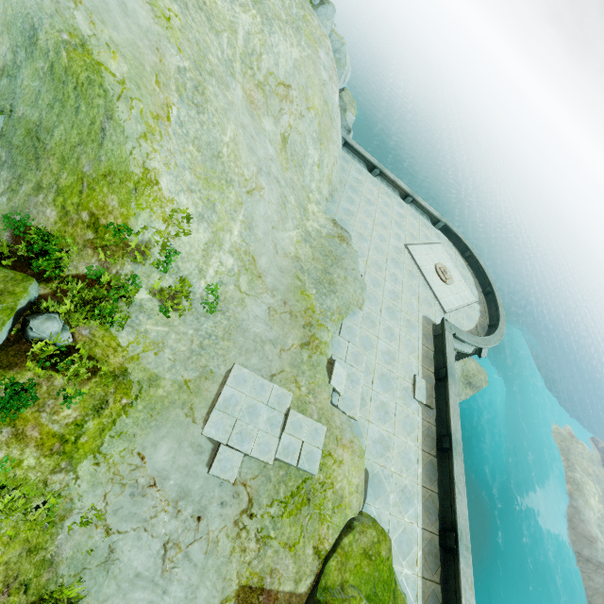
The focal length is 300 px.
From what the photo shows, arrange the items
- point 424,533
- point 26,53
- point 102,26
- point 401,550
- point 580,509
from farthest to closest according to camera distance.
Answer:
point 580,509, point 424,533, point 401,550, point 102,26, point 26,53

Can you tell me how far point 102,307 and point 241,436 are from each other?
18.0ft

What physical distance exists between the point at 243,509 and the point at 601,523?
5230 cm

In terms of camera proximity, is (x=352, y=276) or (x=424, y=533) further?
(x=352, y=276)

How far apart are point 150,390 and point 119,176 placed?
19.6ft

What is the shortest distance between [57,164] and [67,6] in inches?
132

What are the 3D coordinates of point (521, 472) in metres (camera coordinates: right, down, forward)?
(27.77, 21.56, 38.22)

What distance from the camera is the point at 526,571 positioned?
31.5 m

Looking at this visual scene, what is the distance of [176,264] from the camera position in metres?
10.1

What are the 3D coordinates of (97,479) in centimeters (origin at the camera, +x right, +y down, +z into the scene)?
(-486, 423, 718)

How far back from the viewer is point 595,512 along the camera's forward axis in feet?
121

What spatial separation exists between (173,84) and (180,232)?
438 cm

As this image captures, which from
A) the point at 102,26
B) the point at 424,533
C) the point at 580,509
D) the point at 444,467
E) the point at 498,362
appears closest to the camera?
the point at 102,26

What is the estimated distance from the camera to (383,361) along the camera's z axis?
1518cm

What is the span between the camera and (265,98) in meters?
14.3

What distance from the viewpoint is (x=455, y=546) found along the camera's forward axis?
11.5m

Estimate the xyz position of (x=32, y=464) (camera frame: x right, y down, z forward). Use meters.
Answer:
(-5.64, 3.41, 6.32)

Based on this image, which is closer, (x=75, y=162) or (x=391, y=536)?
(x=75, y=162)

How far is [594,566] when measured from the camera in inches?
1251

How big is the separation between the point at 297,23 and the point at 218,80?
31.3ft

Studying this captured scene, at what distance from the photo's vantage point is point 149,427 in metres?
8.14

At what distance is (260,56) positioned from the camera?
45.1 ft

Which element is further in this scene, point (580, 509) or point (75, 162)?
point (580, 509)
